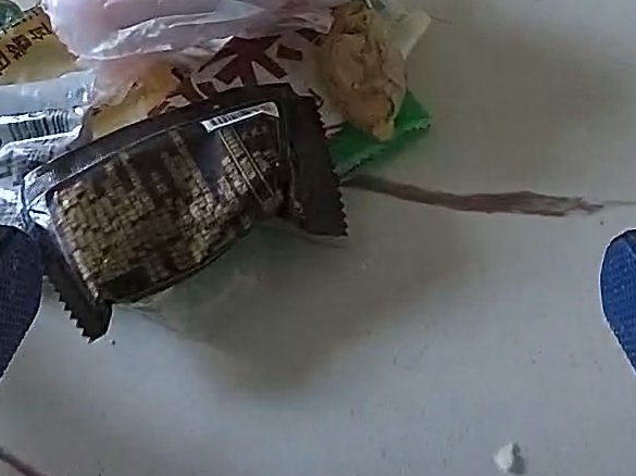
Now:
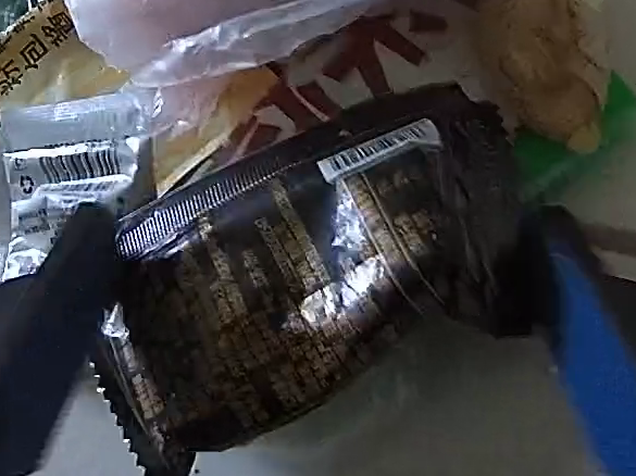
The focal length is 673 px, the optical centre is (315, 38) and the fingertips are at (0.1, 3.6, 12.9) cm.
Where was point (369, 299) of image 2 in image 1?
[235, 199]
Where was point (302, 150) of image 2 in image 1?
[190, 115]
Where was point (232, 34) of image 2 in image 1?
[160, 26]
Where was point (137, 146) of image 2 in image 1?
[82, 113]
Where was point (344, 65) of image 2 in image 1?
[231, 75]
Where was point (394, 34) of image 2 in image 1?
[265, 58]
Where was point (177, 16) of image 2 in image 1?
[126, 17]
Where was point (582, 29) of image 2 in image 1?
[385, 59]
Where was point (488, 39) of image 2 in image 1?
[324, 62]
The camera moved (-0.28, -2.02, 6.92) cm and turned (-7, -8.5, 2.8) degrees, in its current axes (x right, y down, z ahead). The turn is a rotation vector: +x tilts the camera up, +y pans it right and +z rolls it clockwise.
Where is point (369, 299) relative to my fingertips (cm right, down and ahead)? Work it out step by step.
Match in image 1: (235, 199)
Lens distortion: large, but it mostly cancels out here
Corrected for the turn = (235, 199) rotated by (7, 8.5, -2.8) degrees = (342, 115)
Disparity in y = 115 - 299 = -184 px
Pixels from centre = 115 - 38 = 77 px
Depth = (focal length · move down - pixels from centre · move ahead) / disparity = (673 · (-2.02) - 77 · 6.92) / (-184) = (-1359.46 - 532.84) / (-184) = -1892.3 / (-184) = 10.3 cm
Right of the camera ≈ 0.9 cm
Down from the camera ≈ 4.2 cm
From the fingertips = (right, down, depth) - fingertips = (0.9, 4.2, 10.3) - (0.1, 3.6, 12.9) = (0.8, 0.6, -2.6) cm
Between the fingers? maybe
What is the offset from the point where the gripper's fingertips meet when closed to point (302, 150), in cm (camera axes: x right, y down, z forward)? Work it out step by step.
Match in image 1: (190, 115)
Lens distortion: small
Corrected for the turn = (190, 115) rotated by (7, 8.5, -2.8) degrees = (294, 35)
Disparity in y = 35 - 150 = -115 px
Pixels from centre = 35 - 38 = -3 px
Depth = (focal length · move down - pixels from centre · move ahead) / disparity = (673 · (-2.02) - (-3) · 6.92) / (-115) = (-1359.46 - (-20.76)) / (-115) = -1338.7 / (-115) = 11.6 cm
Right of the camera = (x - centre x) · depth / focal length = (302 - 315) · 11.6 / 673 = -0.2 cm
Down from the camera = (y - centre y) · depth / focal length = (150 - 38) · 11.6 / 673 = 1.9 cm
From the fingertips = (right, down, depth) - fingertips = (-0.2, 1.9, 11.6) - (0.1, 3.6, 12.9) = (-0.3, -1.7, -1.3) cm
Between the fingers? no
